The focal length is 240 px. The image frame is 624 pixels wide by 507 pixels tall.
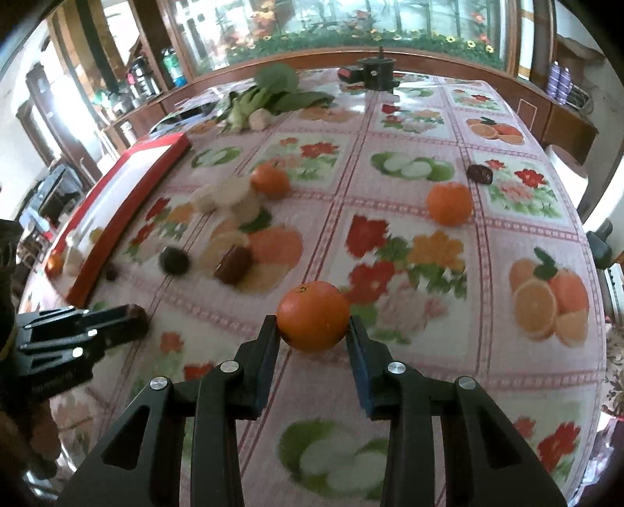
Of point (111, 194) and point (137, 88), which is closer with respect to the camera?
point (111, 194)

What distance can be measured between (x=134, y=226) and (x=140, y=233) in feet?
0.082

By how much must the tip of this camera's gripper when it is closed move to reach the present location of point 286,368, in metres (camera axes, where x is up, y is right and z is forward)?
(-0.028, -0.015, 0.002)

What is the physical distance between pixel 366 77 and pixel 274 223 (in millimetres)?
356

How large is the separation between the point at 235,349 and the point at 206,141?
32.5 centimetres

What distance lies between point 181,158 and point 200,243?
0.668 ft

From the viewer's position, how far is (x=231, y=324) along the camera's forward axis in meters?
0.152

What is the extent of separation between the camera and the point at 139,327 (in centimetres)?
14.3

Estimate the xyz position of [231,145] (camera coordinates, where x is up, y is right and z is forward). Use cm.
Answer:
(15.6, -10.7, 28.8)

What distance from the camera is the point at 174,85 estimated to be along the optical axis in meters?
1.073

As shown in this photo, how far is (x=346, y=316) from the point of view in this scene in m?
0.111

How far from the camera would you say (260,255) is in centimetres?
18.0

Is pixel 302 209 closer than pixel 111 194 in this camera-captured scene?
Yes

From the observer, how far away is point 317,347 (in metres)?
0.107

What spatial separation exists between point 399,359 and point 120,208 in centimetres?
31.8

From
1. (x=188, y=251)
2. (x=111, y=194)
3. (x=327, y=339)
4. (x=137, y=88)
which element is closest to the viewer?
(x=327, y=339)

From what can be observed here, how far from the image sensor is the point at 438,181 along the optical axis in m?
0.191

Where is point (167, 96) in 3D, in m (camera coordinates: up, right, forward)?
(1.025, -0.898, 1.044)

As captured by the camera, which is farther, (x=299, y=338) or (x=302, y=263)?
(x=302, y=263)

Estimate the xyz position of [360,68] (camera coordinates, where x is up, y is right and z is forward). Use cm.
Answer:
(38.5, 10.1, 36.2)

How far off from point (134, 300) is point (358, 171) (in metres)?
0.245

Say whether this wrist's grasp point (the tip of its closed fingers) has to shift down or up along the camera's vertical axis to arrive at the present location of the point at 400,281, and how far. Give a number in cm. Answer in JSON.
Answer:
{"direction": "up", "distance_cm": 2.2}

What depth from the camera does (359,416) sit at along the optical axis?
109mm

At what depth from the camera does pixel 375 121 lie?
269mm

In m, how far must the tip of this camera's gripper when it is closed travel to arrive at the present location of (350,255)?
0.061

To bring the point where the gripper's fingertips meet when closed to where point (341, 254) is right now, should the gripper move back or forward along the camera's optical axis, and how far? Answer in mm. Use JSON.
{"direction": "forward", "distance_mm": 39}

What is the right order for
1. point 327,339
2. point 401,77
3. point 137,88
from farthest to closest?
point 137,88
point 401,77
point 327,339
